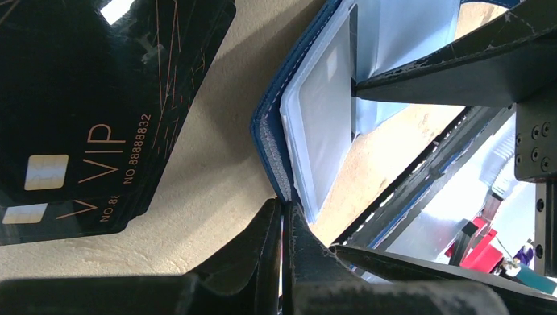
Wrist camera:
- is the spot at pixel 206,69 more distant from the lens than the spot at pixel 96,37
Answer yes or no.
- yes
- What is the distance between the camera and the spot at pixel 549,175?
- 13.2 cm
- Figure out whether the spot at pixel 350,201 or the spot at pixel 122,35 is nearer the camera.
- the spot at pixel 122,35
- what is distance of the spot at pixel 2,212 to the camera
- 9.3 cm
